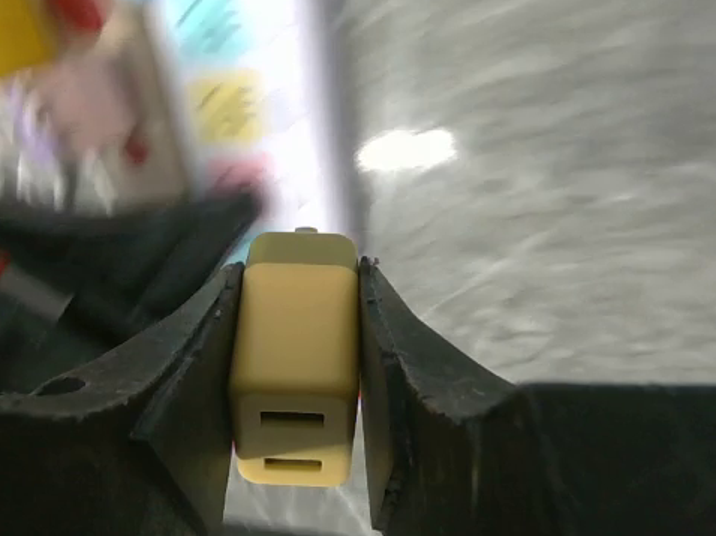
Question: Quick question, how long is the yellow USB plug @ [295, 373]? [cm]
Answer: 5.7

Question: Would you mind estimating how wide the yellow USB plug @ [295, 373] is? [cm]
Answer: 2.5

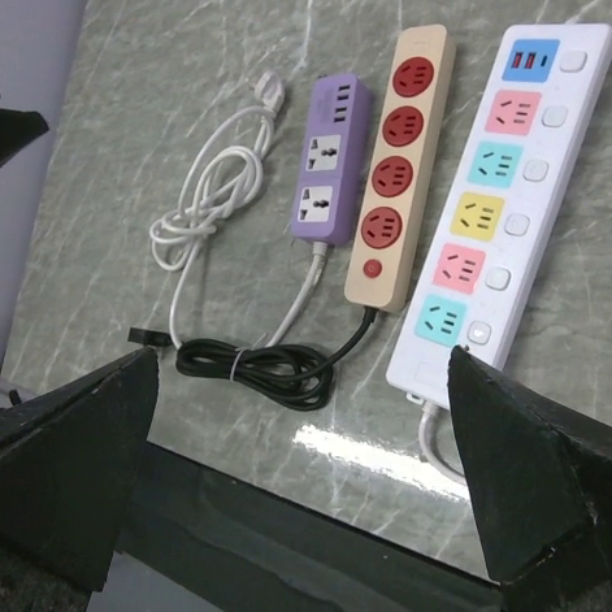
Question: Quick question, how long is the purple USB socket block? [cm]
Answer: 16.1

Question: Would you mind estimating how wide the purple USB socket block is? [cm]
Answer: 6.1

